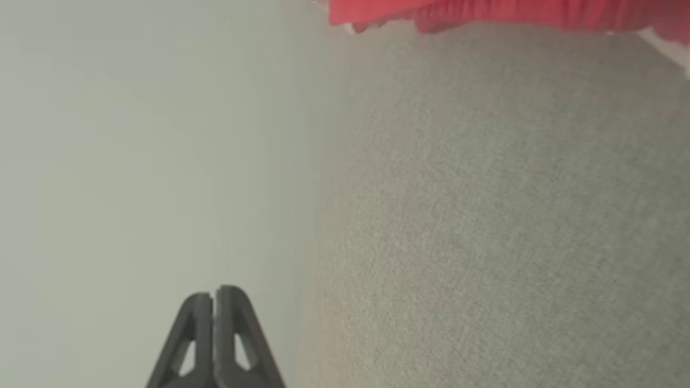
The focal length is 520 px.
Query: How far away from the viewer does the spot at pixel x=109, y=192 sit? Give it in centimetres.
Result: 74.4 centimeters
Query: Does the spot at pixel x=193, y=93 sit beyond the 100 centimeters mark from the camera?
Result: no
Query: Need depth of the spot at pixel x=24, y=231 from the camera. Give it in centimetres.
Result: 72.3 centimeters
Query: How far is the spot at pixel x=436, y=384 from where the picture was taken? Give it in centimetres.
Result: 25.0 centimeters
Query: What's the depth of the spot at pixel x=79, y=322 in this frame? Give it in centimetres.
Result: 82.2 centimeters
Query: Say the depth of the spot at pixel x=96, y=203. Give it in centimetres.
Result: 74.4 centimeters
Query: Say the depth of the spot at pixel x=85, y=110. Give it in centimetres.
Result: 68.5 centimeters
